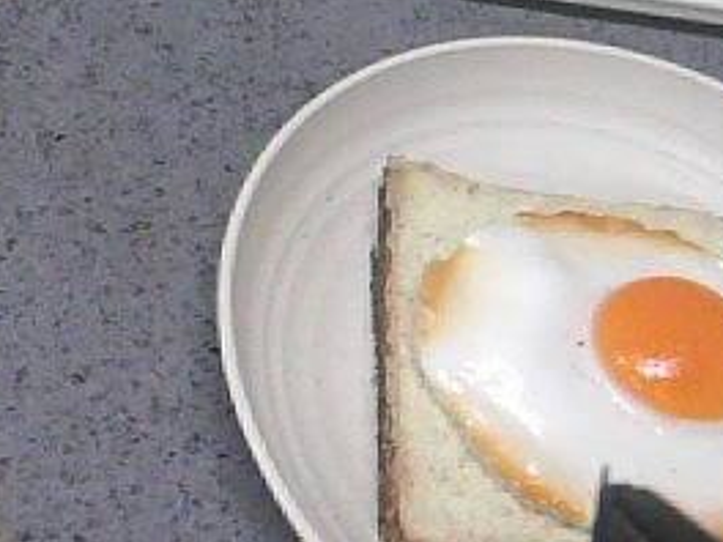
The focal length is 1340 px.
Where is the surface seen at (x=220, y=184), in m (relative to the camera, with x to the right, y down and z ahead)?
(-0.037, -0.023, 0.350)

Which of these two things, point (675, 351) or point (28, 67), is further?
point (28, 67)

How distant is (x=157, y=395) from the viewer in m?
0.31

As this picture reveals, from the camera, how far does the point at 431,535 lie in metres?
0.29

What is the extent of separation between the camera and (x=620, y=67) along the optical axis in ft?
1.24

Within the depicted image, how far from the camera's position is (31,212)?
0.33 m

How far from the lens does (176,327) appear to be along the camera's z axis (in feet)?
1.05

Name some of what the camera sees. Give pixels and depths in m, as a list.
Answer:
- plate (310, 192): 0.341 m
- egg-topped slice (653, 368): 0.315 m

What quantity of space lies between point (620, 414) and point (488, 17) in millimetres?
155

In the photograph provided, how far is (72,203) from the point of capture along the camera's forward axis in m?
0.33

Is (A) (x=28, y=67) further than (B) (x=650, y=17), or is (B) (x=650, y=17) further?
(B) (x=650, y=17)

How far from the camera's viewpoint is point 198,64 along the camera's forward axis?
1.224 ft

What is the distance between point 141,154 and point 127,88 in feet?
0.08

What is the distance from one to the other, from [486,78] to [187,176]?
3.44 inches

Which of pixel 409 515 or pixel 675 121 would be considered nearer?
pixel 409 515

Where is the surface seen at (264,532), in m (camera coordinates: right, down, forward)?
(-0.022, 0.058, 0.296)

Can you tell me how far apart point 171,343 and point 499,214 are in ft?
0.29

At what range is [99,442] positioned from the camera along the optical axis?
29.8cm
